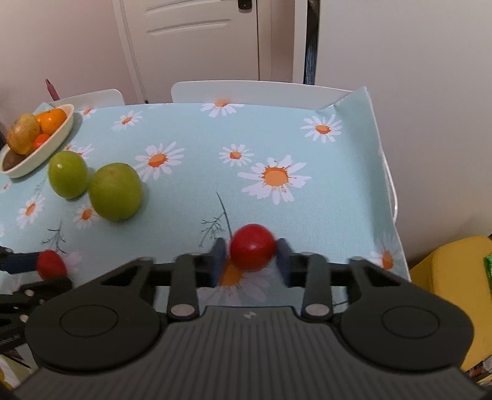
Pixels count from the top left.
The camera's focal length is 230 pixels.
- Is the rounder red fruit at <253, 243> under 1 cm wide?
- no
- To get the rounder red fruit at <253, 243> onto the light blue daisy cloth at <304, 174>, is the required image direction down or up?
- up
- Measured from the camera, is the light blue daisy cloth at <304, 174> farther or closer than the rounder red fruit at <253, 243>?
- farther
